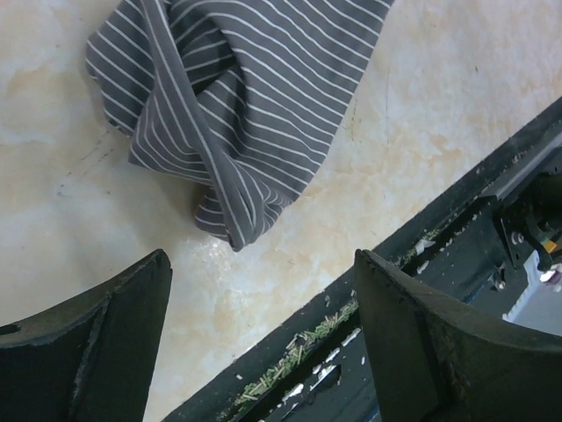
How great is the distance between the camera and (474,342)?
68 mm

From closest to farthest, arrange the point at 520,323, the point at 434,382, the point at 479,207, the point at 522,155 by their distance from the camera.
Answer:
the point at 434,382 → the point at 479,207 → the point at 520,323 → the point at 522,155

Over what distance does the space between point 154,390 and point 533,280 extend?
0.431 metres

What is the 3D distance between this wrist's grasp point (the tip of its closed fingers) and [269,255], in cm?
8.9

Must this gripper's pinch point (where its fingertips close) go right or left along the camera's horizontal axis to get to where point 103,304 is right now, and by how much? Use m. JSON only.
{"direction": "left", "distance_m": 0.035}

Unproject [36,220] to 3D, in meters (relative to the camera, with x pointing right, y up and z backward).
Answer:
(-0.110, -0.004, -0.164)

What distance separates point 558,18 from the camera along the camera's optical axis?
0.523m

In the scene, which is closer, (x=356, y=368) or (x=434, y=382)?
(x=434, y=382)

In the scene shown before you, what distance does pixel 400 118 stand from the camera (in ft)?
1.045

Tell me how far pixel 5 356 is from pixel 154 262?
7.4 cm

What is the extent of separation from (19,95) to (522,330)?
19.9cm

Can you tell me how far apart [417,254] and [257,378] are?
17.7 cm

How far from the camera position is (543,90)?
1.599 feet

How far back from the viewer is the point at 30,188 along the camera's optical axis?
0.535 ft

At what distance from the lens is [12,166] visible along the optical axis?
15.9 centimetres

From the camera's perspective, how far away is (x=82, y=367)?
0.074 metres

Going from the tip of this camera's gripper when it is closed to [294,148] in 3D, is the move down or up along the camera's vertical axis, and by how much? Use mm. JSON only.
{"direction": "up", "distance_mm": 52}

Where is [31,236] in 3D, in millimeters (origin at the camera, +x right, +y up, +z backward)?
(-111, -11, -163)

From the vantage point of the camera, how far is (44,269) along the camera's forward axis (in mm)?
165

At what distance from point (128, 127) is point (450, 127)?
300 millimetres

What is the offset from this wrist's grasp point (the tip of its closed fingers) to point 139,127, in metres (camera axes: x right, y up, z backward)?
(-0.053, 0.055, -0.010)

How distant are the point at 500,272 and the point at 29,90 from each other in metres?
0.424

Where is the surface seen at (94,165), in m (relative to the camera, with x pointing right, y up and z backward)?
(-0.090, 0.022, -0.179)

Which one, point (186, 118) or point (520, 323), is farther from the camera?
point (520, 323)

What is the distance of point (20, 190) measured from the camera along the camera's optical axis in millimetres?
161

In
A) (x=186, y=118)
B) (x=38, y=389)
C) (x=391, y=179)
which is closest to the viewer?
(x=38, y=389)

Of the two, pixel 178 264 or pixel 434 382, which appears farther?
pixel 178 264
